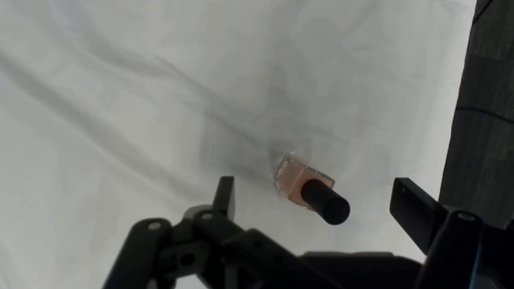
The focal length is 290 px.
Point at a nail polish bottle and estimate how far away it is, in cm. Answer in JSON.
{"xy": [306, 185], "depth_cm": 20.5}
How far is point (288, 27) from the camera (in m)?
0.221
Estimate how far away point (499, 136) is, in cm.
129.8
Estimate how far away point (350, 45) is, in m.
0.233
